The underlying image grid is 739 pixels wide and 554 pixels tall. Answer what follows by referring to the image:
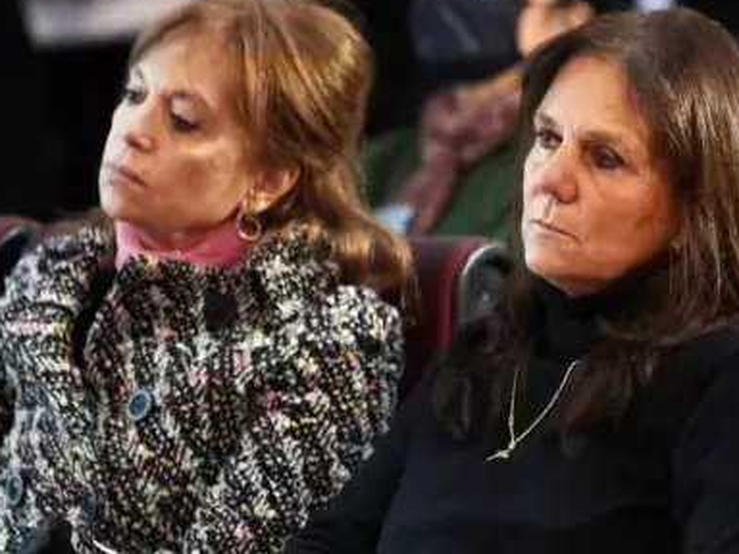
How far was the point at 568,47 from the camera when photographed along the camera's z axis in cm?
698

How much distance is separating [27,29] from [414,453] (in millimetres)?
3986

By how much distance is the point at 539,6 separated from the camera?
9.85 metres

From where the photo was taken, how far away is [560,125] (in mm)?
6843

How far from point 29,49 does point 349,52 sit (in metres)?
3.35

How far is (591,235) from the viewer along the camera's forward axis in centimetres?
678

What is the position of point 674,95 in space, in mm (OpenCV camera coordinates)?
(334, -199, 6806)

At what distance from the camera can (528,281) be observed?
23.0 ft

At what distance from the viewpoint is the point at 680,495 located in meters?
6.56

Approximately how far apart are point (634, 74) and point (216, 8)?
2.53ft

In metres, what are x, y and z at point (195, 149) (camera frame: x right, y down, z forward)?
(-0.20, -0.15, 7.29)

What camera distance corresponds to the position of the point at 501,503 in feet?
22.1

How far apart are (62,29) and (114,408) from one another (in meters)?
3.69

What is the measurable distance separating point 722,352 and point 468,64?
3.25 m

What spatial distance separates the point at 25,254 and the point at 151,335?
0.49m

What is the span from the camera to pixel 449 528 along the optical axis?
6778 mm

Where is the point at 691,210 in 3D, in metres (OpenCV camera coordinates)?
(0.35, -0.07, 6.82)

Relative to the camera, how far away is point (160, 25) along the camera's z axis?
7.45 metres
